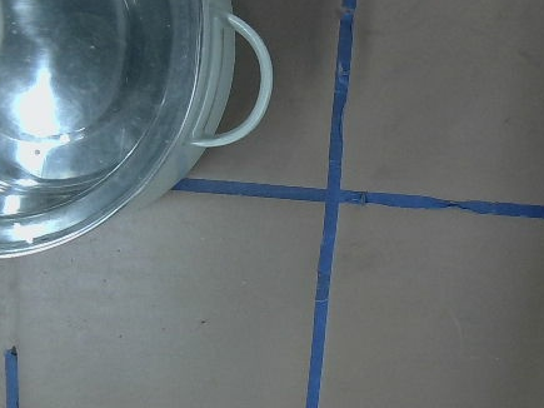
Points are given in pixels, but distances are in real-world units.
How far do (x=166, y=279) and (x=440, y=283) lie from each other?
0.214 m

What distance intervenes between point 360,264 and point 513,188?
0.422 ft

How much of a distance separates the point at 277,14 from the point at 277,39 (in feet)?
0.055

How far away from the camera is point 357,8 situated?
0.417 meters

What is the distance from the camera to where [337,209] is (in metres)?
0.442

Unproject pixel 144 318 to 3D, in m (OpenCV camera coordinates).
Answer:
(-0.101, 0.091, 0.463)

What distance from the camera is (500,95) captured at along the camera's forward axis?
0.422 metres

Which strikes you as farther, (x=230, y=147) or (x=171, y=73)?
(x=230, y=147)

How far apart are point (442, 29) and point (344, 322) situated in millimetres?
231

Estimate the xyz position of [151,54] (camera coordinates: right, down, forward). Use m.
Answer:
(-0.077, -0.096, 0.384)

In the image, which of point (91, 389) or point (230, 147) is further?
point (91, 389)

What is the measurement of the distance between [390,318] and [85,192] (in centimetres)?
25.4

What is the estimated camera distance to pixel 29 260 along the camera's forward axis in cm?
46.0

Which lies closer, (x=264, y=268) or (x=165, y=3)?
(x=165, y=3)

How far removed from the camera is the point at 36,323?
468 millimetres

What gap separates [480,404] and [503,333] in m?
0.064

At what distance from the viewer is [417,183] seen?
0.435 meters

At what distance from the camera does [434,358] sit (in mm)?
458

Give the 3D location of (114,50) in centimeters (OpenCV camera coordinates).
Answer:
(-10.2, -9.9, 39.0)

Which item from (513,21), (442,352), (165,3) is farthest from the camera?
(442,352)

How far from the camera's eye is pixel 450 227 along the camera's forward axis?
0.440m

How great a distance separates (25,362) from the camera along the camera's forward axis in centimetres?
47.4

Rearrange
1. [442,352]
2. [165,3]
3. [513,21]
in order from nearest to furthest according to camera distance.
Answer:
[165,3] < [513,21] < [442,352]
